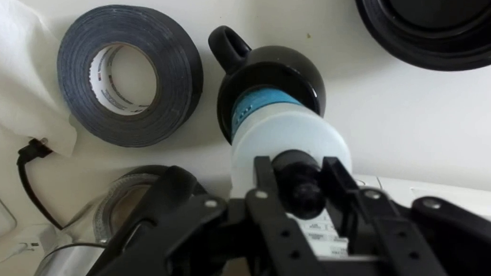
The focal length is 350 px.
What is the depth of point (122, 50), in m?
0.413
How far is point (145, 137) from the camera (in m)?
0.391
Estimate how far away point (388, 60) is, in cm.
36.7
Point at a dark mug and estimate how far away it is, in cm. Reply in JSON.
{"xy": [268, 66], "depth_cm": 28.6}
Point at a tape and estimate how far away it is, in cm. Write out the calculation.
Location: (129, 123)
Edges: (58, 69), (202, 83)
Span in pixels = √((202 - 58)² + (83 - 69)²) = 145 px
Physical span ≈ 15.9 cm
Distance from the camera = focal length · physical span / span in pixels = 350 · 15.9 / 145 = 38.4 cm
